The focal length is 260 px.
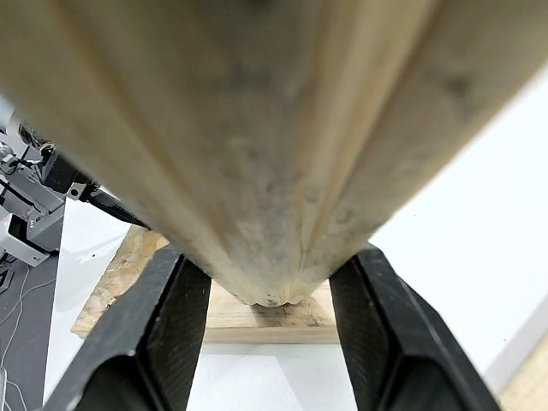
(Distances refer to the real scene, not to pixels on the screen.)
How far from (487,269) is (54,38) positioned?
0.672 feet

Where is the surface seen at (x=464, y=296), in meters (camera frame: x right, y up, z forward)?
(0.112, -0.044, 0.151)

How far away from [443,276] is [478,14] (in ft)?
0.544

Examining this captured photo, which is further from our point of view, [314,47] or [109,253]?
[109,253]

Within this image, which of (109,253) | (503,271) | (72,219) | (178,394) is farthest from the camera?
(72,219)

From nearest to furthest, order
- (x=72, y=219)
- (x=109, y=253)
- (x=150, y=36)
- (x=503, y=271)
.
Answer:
(x=150, y=36) → (x=503, y=271) → (x=109, y=253) → (x=72, y=219)

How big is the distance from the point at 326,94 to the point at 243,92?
0.45 inches

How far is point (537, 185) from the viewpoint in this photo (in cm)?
17.3

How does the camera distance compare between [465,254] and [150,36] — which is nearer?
[150,36]

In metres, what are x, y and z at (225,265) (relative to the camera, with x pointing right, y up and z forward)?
(-0.012, -0.012, 0.070)

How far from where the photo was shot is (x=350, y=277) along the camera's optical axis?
6.8cm

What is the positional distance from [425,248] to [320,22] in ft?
0.596

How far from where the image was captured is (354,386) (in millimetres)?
70

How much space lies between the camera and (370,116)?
0.129 ft

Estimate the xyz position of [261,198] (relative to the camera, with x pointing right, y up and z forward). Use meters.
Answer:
(-0.002, 0.005, 0.051)

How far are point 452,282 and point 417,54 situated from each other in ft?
0.541

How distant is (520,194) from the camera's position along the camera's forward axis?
0.174 metres

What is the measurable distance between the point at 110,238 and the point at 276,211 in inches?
14.46

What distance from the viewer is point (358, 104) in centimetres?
3.8

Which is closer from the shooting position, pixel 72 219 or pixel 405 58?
pixel 405 58

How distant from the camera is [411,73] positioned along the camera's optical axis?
0.115 ft

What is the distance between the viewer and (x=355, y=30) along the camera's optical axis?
3.1 centimetres

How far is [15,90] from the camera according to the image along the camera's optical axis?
33 mm
